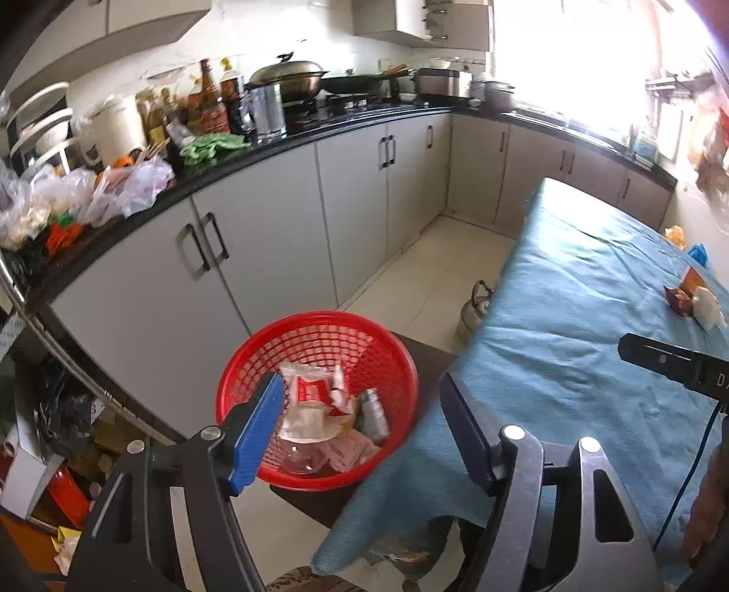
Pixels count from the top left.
How far does the camera sit from the spot at (475,190), in centimeters? Roughly is fine.
The camera is 156 centimetres from the spot at (475,190).

How do the spot at (219,342) and the spot at (519,135) compare, which is closer to the camera?
Pretty sure it's the spot at (219,342).

Which is farther away in this picture, the spot at (309,265) or the spot at (532,113)?
The spot at (532,113) is the farther one.

Depth to the spot at (563,103), please. Report lengths in centimeters. Roughly is fine.
The depth is 118 centimetres.

Is the spot at (252,291) nearer than 33 centimetres to the camera or not? Write 1 for yes and 0 for no.
0

Distance of the spot at (563,103) relative to the spot at (475,190), in centimeters? Roughly is fine.
Just about 103 centimetres.

